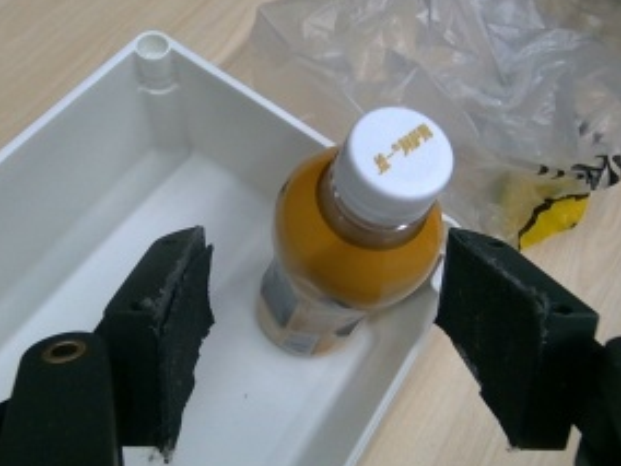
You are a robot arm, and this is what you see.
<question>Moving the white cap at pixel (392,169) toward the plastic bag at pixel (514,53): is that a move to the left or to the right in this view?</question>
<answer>right</answer>
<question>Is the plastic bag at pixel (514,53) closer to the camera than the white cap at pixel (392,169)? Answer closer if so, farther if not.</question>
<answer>farther</answer>
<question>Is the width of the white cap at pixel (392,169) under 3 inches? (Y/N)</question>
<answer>Y.</answer>
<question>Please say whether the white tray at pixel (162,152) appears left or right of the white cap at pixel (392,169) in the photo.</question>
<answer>left</answer>
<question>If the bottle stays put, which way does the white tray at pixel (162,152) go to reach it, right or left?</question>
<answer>right</answer>
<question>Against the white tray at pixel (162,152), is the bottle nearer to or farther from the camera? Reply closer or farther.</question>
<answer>closer</answer>
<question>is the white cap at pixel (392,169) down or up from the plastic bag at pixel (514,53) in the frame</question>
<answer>down</answer>
